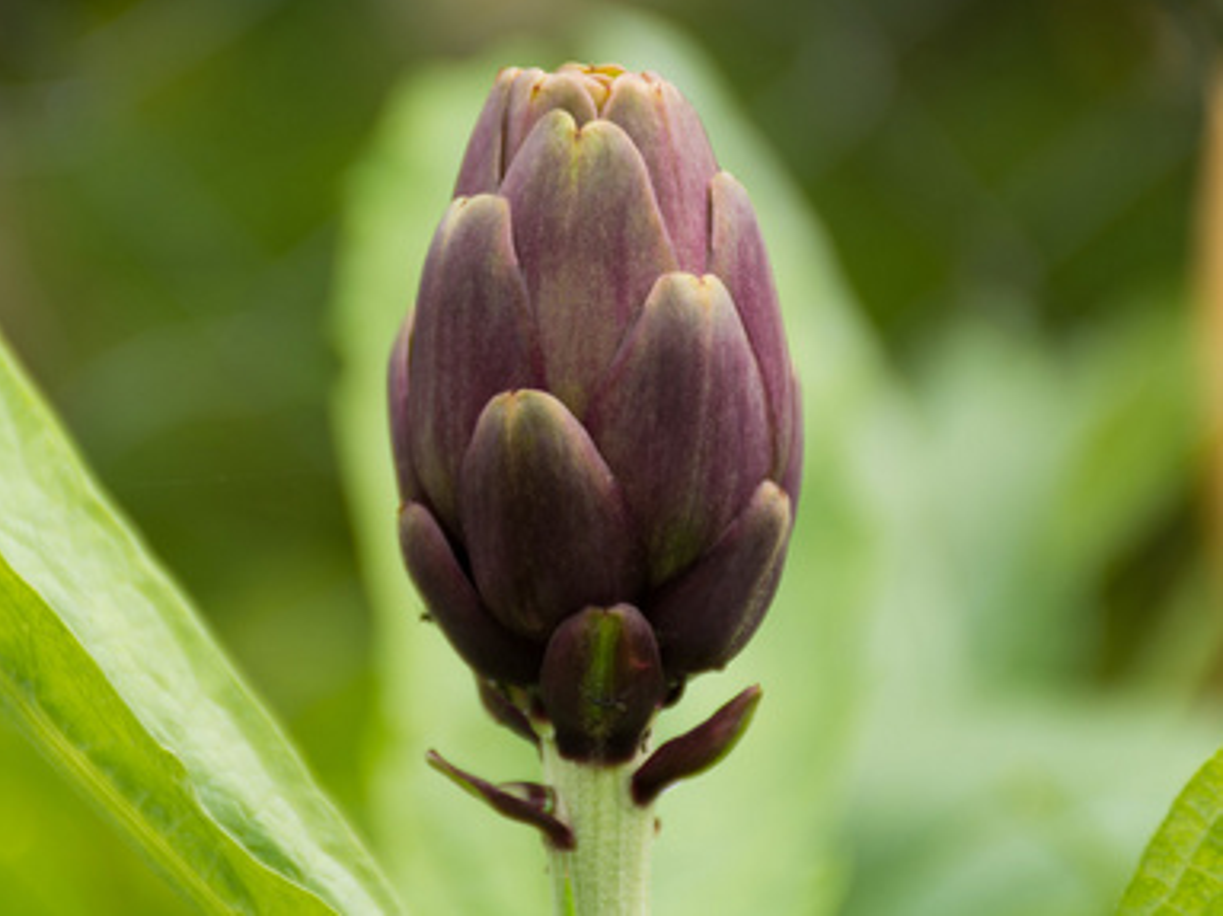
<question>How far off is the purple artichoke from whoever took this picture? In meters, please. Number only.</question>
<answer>0.404</answer>
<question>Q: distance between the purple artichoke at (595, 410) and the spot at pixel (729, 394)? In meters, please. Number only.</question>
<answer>0.019</answer>
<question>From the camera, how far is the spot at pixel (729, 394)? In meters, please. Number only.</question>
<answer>0.407</answer>
